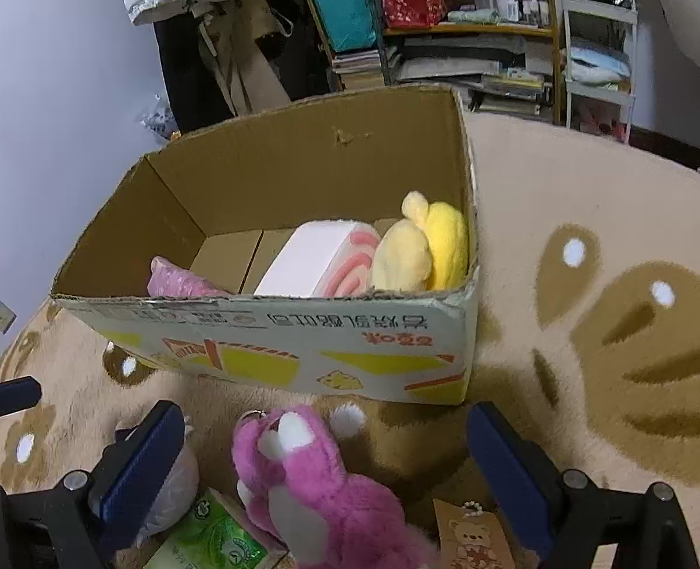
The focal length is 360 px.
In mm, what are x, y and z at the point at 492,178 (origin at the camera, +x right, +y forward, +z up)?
(128, 295, 96)

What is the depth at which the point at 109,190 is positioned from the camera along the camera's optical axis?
1030mm

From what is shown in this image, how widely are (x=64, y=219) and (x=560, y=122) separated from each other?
157.2 cm

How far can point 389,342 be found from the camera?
0.13 metres

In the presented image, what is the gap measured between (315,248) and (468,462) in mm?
143

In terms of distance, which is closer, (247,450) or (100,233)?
(247,450)

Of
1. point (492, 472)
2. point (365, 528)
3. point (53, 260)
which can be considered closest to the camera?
point (492, 472)

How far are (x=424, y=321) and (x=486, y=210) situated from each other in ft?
0.64

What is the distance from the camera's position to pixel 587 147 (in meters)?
0.30

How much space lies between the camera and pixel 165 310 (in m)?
0.14

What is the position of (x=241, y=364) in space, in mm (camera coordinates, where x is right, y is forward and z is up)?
(-58, 184, -43)

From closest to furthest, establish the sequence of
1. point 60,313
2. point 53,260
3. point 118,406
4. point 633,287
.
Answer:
1. point 633,287
2. point 118,406
3. point 60,313
4. point 53,260

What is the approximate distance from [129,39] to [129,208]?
1.19 m

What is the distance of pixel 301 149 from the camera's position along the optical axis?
23.1 centimetres

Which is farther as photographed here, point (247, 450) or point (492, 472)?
point (247, 450)

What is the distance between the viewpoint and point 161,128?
1.02m

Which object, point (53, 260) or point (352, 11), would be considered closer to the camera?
point (352, 11)

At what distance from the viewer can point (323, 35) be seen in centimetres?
88.3

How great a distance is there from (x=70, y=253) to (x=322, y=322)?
0.636 ft

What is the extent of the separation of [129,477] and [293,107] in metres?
0.21

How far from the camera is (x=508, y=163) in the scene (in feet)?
1.01

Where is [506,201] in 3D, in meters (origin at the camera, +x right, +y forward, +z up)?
(0.130, 0.272, 0.069)

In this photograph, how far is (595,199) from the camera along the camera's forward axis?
0.25m
